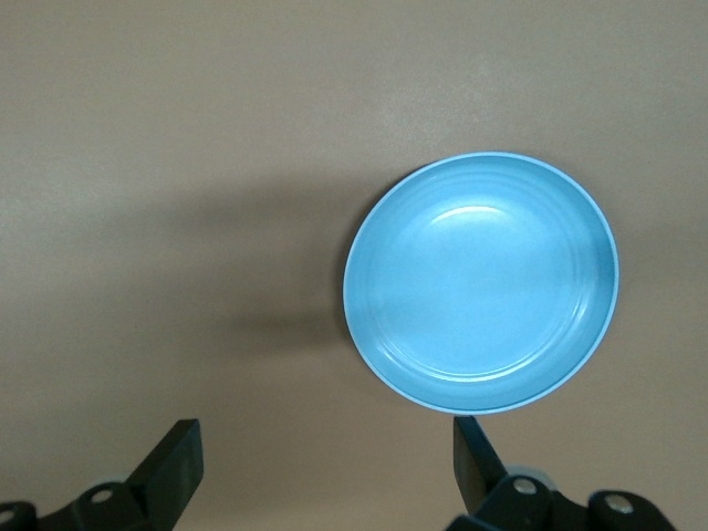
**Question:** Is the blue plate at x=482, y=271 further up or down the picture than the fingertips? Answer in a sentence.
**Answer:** In the picture, the blue plate at x=482, y=271 appears further up.

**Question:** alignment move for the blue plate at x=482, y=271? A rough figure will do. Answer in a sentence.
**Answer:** Depth aside, aligning with the blue plate needs a move of 11 centimetres right and 4 centimetres up.

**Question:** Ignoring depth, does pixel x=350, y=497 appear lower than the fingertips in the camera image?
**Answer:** Yes.

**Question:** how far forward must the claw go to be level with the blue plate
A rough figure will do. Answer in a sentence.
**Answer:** The forward distance from the fingertips along the approach axis to the blue plate is 16 centimetres.

